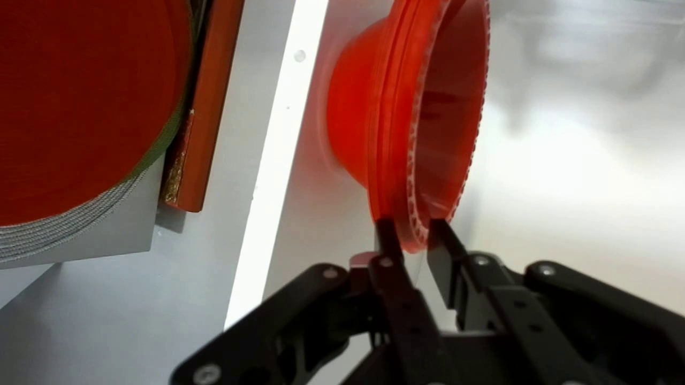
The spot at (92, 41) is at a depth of 44.9 cm.
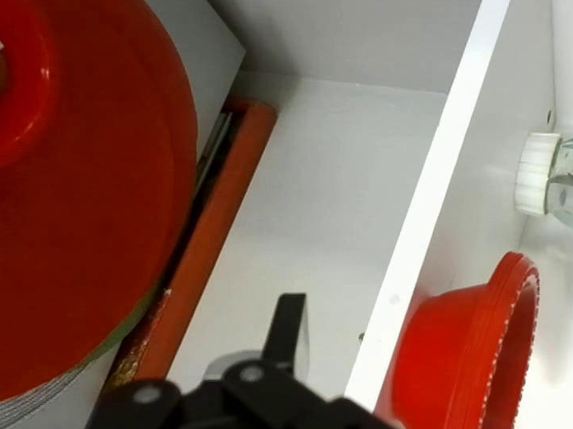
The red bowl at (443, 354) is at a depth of 29.6 cm.
